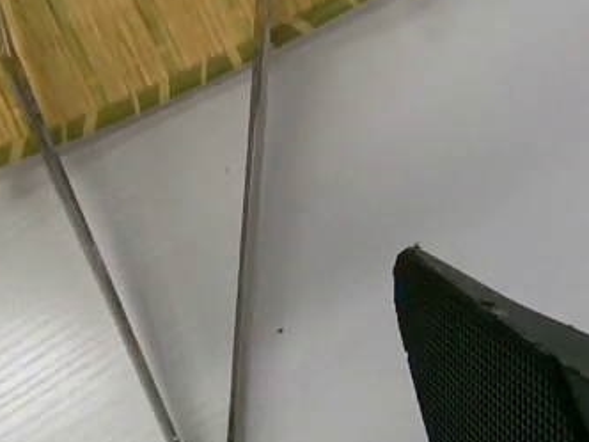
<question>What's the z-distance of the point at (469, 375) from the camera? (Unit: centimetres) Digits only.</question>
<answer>11.9</answer>
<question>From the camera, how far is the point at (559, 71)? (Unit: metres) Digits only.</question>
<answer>0.335</answer>
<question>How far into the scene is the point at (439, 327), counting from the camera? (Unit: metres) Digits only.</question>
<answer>0.132</answer>
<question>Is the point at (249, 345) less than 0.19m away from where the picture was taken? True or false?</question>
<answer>false</answer>
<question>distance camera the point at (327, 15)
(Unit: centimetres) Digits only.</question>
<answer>29.4</answer>
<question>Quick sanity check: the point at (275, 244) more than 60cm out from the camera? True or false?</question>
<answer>false</answer>
